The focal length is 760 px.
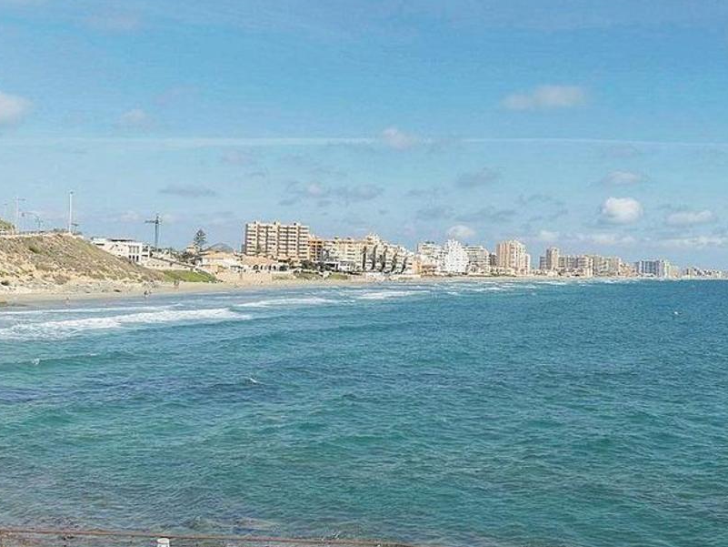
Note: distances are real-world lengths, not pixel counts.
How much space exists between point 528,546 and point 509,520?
1.73 metres

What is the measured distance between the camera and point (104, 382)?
130 feet

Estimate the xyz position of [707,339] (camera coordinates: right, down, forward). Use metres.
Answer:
(33.80, 6.45, 73.66)

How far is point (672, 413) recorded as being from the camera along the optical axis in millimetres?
34159

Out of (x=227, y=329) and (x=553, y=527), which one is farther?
(x=227, y=329)

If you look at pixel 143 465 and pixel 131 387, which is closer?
pixel 143 465

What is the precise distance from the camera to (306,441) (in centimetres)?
2774

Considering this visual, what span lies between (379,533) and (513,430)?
12.5 meters

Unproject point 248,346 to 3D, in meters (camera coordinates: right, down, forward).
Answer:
(-8.55, 5.42, 56.78)

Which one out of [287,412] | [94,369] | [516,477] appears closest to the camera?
[516,477]

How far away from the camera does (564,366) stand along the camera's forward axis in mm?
49887

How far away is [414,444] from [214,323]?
163 ft

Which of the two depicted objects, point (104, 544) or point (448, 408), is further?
point (448, 408)

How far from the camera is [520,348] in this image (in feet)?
199

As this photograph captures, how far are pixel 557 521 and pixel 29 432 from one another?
19.6 meters

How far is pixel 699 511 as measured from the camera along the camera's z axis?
20547 millimetres

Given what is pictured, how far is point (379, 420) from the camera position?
31590 millimetres

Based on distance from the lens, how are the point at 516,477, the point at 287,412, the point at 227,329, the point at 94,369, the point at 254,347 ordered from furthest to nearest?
the point at 227,329 → the point at 254,347 → the point at 94,369 → the point at 287,412 → the point at 516,477

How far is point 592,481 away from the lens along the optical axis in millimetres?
23219

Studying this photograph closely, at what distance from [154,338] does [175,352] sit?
8.55 metres

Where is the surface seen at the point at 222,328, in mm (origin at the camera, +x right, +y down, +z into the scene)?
(-12996, 5038, 70355)

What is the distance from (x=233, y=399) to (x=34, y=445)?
1081 cm

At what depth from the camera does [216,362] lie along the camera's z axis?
1891 inches
